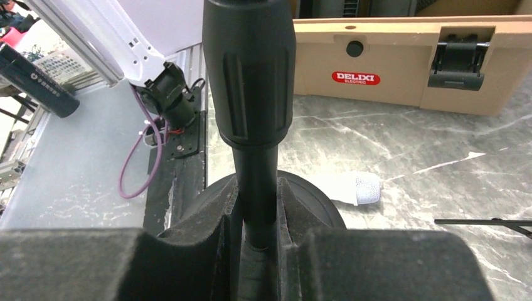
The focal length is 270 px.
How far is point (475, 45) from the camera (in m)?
0.304
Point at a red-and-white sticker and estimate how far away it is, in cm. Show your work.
Position in the image: (348, 78)
Edges: (332, 76), (380, 80)
Size in the image = √((380 - 332)² + (80 - 76)²) = 48 px
Actual size ≈ 7.8 cm
Depth = focal length × actual size / size in the image = 270 × 7.8 / 48 = 43.9 cm
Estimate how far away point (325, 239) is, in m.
0.033
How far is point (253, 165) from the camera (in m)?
0.103
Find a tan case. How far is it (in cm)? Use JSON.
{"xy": [399, 40], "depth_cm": 33.3}
